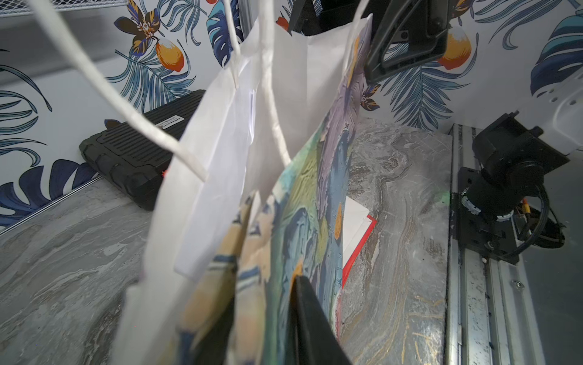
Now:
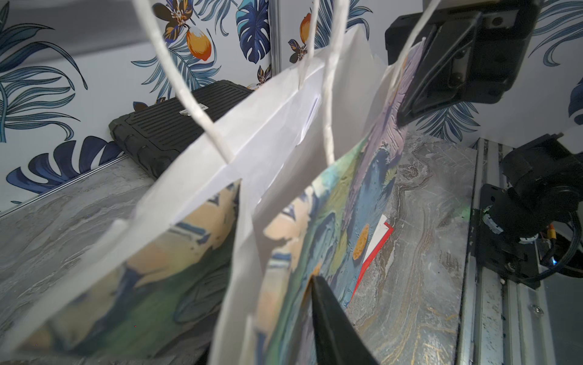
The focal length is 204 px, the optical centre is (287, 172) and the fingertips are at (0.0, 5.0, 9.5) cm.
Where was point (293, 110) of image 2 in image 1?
[238, 111]
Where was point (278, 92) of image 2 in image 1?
[221, 94]
